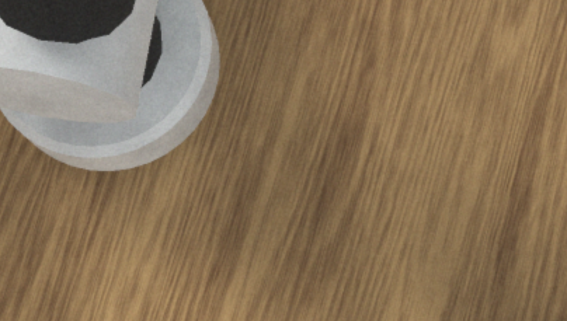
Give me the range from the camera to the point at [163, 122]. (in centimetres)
58.7

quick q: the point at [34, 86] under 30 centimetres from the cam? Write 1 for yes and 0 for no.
0

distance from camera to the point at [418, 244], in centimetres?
60.0

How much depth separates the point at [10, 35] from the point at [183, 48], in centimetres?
9.9

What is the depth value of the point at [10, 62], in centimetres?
49.1

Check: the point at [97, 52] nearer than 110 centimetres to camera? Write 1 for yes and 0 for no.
1

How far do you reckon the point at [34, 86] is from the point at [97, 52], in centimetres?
2.9

